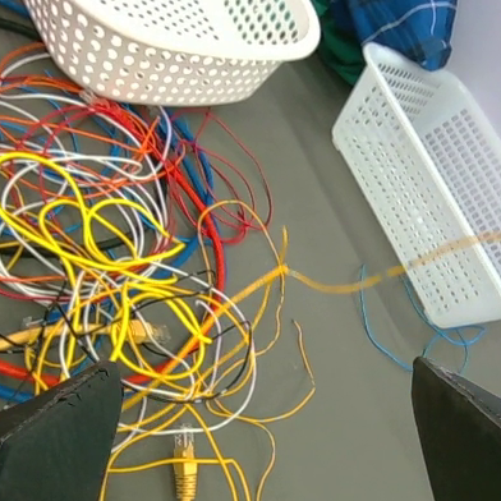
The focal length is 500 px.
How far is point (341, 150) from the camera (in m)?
0.60
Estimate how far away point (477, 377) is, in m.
0.58
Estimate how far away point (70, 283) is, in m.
0.31
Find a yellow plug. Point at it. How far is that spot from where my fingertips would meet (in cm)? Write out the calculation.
Where the fingertips would meet: pixel (264, 372), depth ~ 14.9 cm
Yellow plug: pixel (184, 441), depth ~ 31.1 cm
Ahead = object depth - fingertip depth = 31.1 - 14.9 = 16.2 cm
Right of the fingertips ~ -4.8 cm
Down from the fingertips ~ 6.4 cm
Distance = sqrt(ahead**2 + right**2 + down**2) = sqrt(16.2**2 + (-4.8)**2 + 6.4**2) = 18.1 cm
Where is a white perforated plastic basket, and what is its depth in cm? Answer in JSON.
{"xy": [440, 182], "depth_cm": 48.7}
